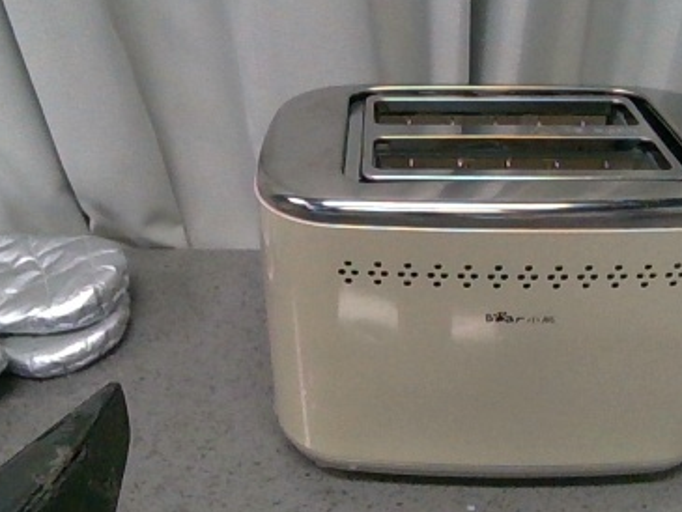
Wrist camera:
How far is the fingertip position from the toaster seen at <518, 322>? In centimetres, please. Answer in a sentence.
Answer: The toaster seen at <518, 322> is 25.3 centimeters away.
